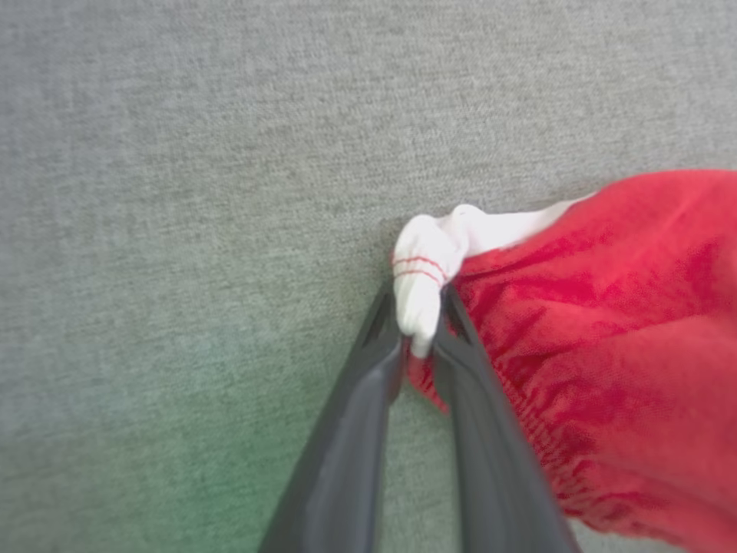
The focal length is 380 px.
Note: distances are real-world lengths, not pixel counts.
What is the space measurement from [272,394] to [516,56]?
10.8 centimetres

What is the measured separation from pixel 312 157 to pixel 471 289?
0.175ft

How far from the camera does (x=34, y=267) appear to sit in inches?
3.44

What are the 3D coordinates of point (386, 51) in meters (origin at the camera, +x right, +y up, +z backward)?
(0.005, 0.058, -0.093)

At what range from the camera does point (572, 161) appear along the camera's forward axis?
0.096m

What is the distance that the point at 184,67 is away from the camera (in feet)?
0.295

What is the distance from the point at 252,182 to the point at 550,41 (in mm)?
89

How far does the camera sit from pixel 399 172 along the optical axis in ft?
0.304

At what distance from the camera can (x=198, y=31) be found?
0.090m

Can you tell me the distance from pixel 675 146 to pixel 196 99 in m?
0.131

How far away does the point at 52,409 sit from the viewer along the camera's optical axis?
8.8 cm

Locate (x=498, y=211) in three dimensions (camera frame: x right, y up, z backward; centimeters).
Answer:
(3.4, 1.7, -9.5)

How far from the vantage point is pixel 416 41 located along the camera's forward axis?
9.4 centimetres

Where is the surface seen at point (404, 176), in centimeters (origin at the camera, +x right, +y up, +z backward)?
(0.9, 2.5, -9.3)

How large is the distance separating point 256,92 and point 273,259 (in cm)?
4.1

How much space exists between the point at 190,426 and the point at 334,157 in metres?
0.072

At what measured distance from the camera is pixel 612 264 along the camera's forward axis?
0.098 metres

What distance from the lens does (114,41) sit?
0.292 ft
